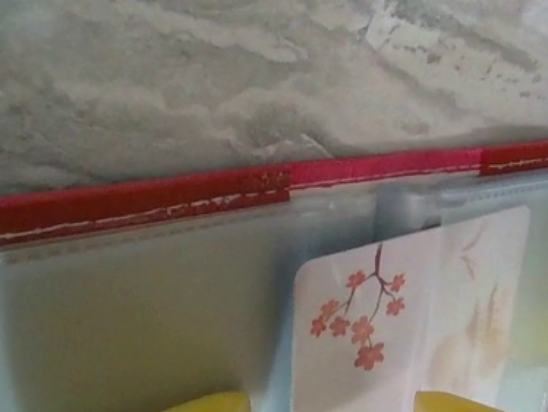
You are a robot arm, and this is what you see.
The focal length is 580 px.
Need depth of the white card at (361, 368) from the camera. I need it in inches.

3.8 inches

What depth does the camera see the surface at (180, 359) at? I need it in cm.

8.6 centimeters

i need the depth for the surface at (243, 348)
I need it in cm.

9.1 centimeters

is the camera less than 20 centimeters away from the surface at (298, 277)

yes

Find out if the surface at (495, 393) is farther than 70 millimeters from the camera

yes

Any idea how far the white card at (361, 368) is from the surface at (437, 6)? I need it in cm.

6.2 centimeters

